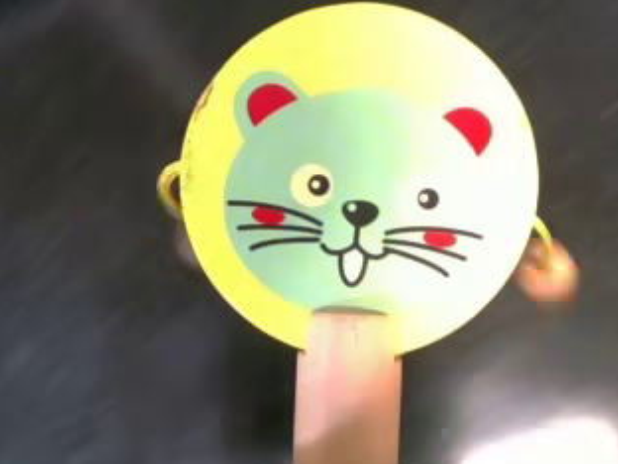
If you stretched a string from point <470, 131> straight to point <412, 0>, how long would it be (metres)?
0.077
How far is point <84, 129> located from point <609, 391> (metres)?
0.147
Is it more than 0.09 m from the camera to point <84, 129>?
Yes.
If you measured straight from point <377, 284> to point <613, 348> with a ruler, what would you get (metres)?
0.088
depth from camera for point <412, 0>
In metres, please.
0.161
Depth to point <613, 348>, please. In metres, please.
0.154
